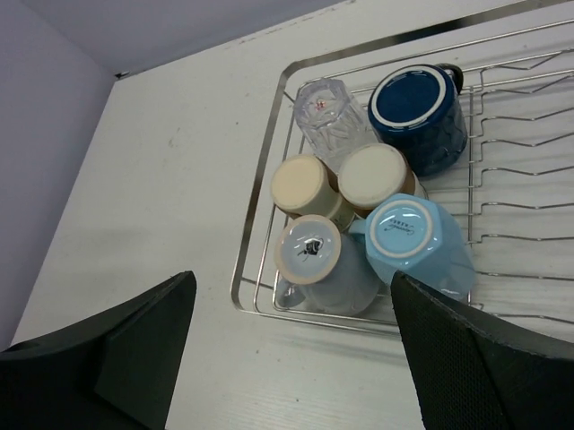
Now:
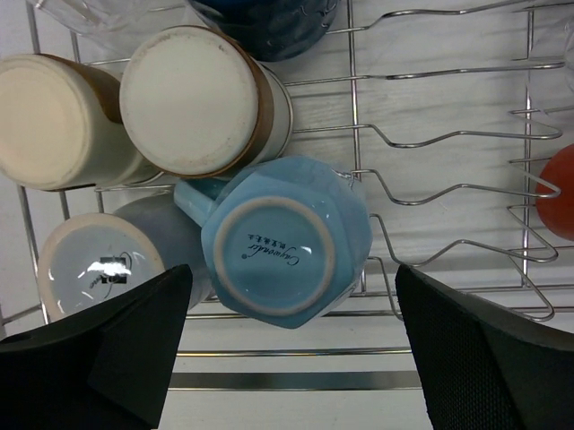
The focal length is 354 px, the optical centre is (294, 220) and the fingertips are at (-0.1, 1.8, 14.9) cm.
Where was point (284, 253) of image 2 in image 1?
[406, 229]
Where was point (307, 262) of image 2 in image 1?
[417, 233]
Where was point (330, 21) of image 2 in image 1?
[457, 156]
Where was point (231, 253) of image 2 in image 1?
[379, 228]
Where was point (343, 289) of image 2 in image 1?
[435, 250]
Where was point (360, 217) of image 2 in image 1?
[454, 225]
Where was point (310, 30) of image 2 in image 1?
[442, 158]
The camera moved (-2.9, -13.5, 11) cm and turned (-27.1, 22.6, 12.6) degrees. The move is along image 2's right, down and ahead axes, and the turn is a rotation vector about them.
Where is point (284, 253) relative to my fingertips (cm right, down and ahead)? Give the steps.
Match in image 1: (406, 229)
Lens distortion: small
Without the rotation = (406, 229) rotated by (27.1, -22.6, -12.6) degrees = (245, 41)
Disparity in y = 41 - 253 = -212 px
Pixels from centre = 41 - 220 = -179 px
Depth = (focal length · move down - pixels from centre · move ahead) / disparity = (354 · (-13.5) - (-179) · 11) / (-212) = (-4779 - (-1969)) / (-212) = -2810 / (-212) = 13.3 cm
Right of the camera = (x - centre x) · depth / focal length = (284 - 294) · 13.3 / 354 = -0.4 cm
Down from the camera = (y - centre y) · depth / focal length = (253 - 220) · 13.3 / 354 = 1.2 cm
From the fingertips = (right, down, depth) - fingertips = (-0.4, 1.2, 13.3) - (-0.1, 1.8, 14.9) = (-0.3, -0.6, -1.6) cm
Would closing now pinch that exact spot? maybe
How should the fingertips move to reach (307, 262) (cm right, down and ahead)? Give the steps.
Match in image 1: (417, 233)
Lens distortion: small
Without the rotation = (417, 233) rotated by (27.1, -22.6, -12.6) degrees = (257, 44)
Disparity in y = 44 - 262 = -218 px
Pixels from centre = 44 - 220 = -176 px
Depth = (focal length · move down - pixels from centre · move ahead) / disparity = (354 · (-13.5) - (-176) · 11) / (-218) = (-4779 - (-1936)) / (-218) = -2843 / (-218) = 13.0 cm
Right of the camera = (x - centre x) · depth / focal length = (307 - 294) · 13.0 / 354 = 0.5 cm
Down from the camera = (y - centre y) · depth / focal length = (262 - 220) · 13.0 / 354 = 1.5 cm
From the fingertips = (right, down, depth) - fingertips = (0.5, 1.5, 13.0) - (-0.1, 1.8, 14.9) = (0.6, -0.3, -1.9) cm
Would closing now pinch that exact spot? maybe
